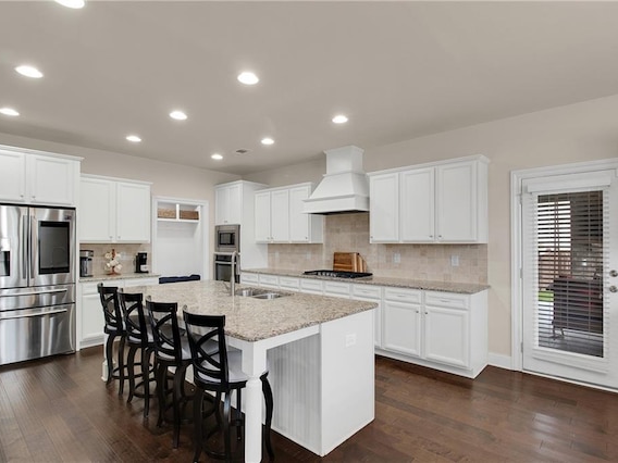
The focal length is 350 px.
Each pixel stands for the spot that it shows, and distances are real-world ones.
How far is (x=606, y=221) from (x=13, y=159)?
20.1 feet

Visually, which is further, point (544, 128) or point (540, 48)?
point (544, 128)

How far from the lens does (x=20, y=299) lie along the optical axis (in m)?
3.99

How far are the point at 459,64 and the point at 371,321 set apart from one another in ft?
6.67

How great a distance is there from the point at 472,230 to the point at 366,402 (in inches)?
84.7

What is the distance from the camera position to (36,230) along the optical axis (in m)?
4.10

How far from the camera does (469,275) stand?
4034mm

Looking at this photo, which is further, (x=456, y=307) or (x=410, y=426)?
(x=456, y=307)

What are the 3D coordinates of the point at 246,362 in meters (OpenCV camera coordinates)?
(-0.34, 0.71, 1.92)

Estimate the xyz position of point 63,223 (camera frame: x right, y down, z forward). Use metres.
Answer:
(-2.95, -0.10, 4.30)

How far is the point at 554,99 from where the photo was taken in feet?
10.6

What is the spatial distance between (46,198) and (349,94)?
3.73 m

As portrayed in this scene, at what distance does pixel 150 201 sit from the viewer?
558cm

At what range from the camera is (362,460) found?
7.17ft

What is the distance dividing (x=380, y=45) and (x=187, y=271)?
5.83m

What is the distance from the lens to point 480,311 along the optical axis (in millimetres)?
3691

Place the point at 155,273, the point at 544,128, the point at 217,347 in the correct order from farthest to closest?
the point at 155,273 > the point at 544,128 > the point at 217,347

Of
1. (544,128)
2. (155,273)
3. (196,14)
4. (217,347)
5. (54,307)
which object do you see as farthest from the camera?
(155,273)

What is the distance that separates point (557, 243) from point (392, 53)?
255 centimetres

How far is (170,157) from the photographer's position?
553 cm

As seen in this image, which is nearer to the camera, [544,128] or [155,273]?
[544,128]

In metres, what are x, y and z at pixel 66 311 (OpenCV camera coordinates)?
(-2.92, 0.96, 4.31)

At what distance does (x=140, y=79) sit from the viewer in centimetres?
288
